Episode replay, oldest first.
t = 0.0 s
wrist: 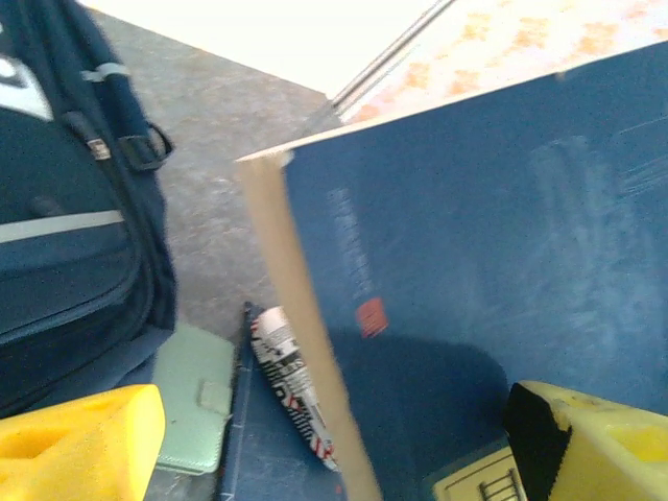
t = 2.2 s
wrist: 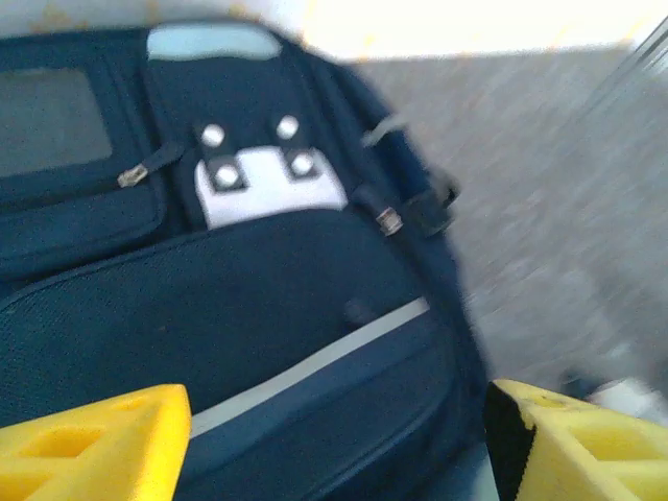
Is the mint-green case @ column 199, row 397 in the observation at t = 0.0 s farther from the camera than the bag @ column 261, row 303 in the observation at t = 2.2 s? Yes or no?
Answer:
Yes
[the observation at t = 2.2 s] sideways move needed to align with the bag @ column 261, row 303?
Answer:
Left: 0.041 m
